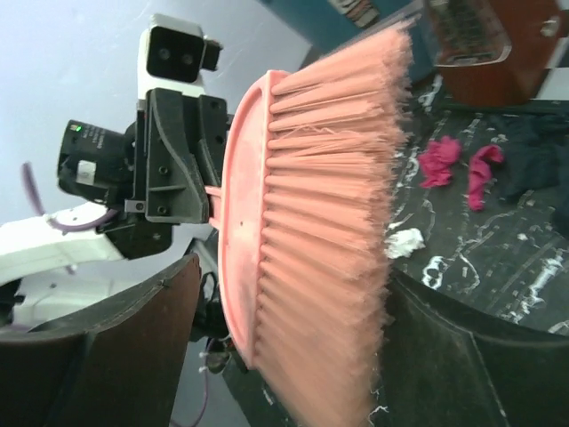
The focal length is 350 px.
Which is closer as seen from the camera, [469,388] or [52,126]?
[469,388]

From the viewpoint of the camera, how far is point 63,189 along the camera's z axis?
331 mm

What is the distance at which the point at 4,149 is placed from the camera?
0.638 m

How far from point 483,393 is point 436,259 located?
37.0cm

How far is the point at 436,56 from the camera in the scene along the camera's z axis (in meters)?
0.392

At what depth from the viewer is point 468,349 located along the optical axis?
65 mm

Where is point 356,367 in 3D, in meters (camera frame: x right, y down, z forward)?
(0.018, 0.039, 0.089)

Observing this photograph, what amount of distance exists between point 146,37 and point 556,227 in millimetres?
391

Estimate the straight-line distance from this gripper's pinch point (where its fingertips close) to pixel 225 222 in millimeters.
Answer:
43

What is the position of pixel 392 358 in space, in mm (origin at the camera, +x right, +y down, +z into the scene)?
(34, 45, 110)

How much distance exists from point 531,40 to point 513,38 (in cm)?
2.9

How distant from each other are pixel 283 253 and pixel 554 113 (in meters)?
0.367

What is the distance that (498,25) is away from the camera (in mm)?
318

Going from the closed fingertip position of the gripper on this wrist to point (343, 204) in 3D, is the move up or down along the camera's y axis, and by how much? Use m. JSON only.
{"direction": "up", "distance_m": 0.023}

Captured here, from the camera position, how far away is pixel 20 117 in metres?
0.635

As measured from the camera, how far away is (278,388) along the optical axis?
0.124m

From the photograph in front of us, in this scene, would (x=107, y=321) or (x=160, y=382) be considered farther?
(x=160, y=382)

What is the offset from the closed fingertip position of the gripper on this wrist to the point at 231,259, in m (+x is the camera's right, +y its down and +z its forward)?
(-0.024, 0.001, 0.020)

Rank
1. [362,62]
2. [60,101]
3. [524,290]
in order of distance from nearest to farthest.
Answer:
[362,62] → [524,290] → [60,101]

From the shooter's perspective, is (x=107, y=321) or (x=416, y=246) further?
(x=416, y=246)

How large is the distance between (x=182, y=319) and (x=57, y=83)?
0.709 meters

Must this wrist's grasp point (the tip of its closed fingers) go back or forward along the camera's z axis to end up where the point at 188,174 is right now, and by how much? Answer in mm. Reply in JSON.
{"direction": "forward", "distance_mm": 70}

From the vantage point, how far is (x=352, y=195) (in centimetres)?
8.7

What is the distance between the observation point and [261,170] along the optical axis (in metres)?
0.132

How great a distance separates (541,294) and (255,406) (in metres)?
0.417

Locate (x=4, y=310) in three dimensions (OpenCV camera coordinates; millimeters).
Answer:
(-356, 119, 438)

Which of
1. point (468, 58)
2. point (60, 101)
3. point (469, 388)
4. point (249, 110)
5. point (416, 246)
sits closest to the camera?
point (469, 388)
